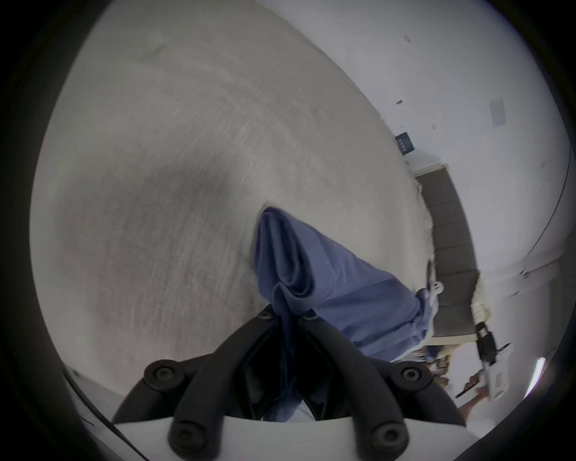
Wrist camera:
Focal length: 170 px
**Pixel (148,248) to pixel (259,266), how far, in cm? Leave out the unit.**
6.9

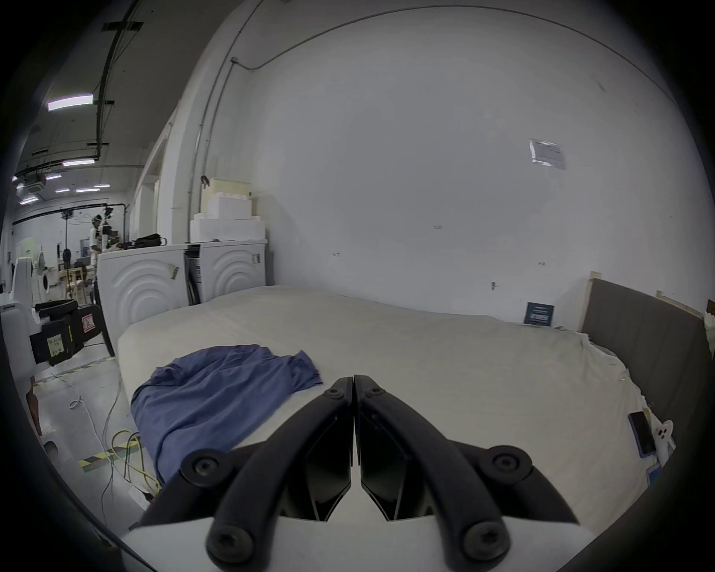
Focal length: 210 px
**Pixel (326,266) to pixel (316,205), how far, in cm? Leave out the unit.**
45.0

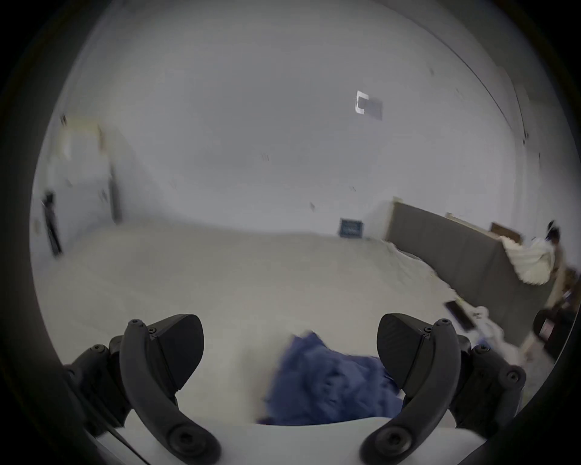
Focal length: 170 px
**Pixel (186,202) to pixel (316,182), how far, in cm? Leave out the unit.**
92.2

